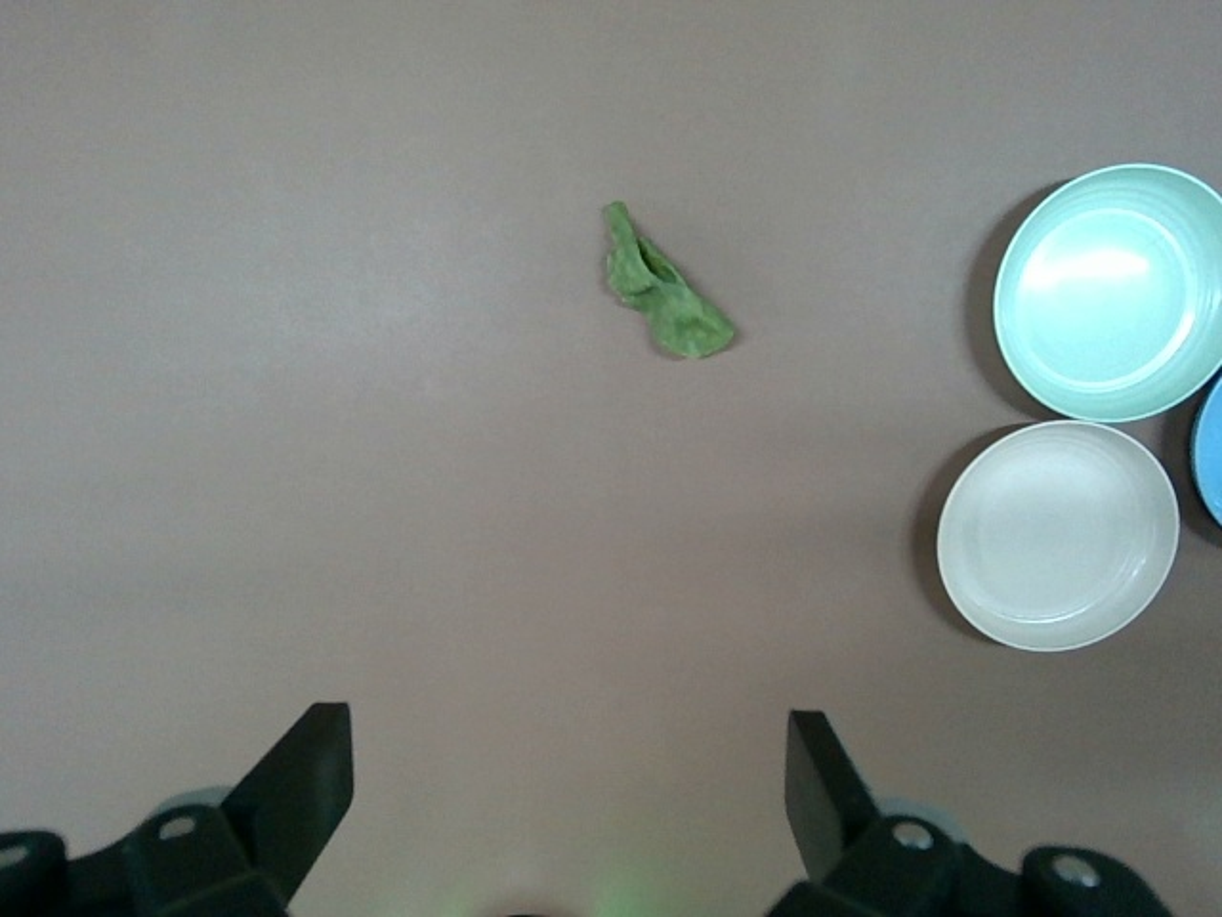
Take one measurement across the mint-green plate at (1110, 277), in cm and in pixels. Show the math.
True size: about 19.6 cm
Edges: (1108, 169), (1108, 421)
Size in pixels = 421 - 169 = 252 px
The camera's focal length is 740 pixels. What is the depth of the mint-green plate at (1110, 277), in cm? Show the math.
Depth = focal length * true size / size in pixels = 740 * 19.6 / 252 = 57.6 cm
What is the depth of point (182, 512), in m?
0.65
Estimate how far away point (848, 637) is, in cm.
65.1
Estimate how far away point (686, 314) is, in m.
0.58
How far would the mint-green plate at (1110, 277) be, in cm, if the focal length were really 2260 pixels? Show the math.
Depth = focal length * true size / size in pixels = 2260 * 19.6 / 252 = 175.8 cm
